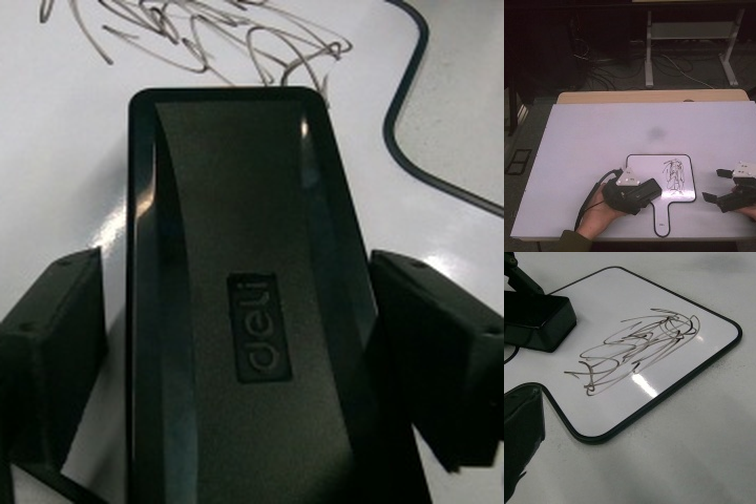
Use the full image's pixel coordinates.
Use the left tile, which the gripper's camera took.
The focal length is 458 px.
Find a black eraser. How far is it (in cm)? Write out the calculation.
Position in the image: (244, 315)
Edges: (129, 294), (370, 294)
Size in pixels = 370 - 129 = 241 px
Physical size: about 4.2 cm
Distance from the camera = focal length * physical size / size in pixels = 458 * 4.2 / 241 = 8.0 cm
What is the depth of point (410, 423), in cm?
7.1
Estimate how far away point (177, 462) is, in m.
0.065
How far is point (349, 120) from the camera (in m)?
0.150
